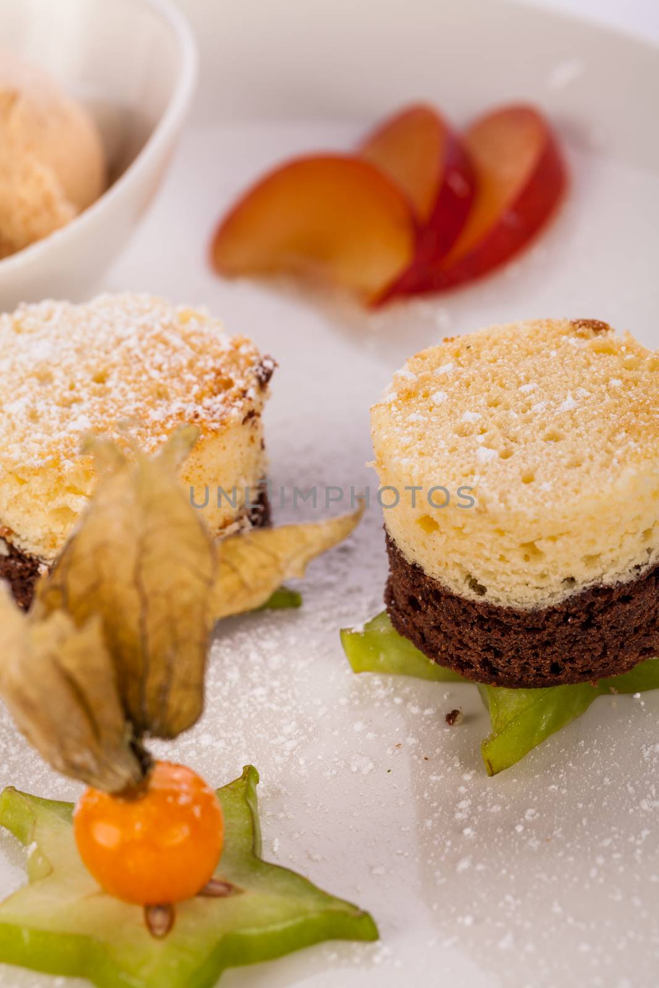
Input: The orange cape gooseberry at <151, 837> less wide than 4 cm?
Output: Yep.
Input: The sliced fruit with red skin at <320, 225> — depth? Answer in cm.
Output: The sliced fruit with red skin at <320, 225> sits about 34.7 cm away.
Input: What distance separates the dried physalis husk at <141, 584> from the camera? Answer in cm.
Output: It's about 19.8 cm away.
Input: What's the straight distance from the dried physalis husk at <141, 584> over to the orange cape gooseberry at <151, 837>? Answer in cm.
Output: My estimate is 2.9 cm.
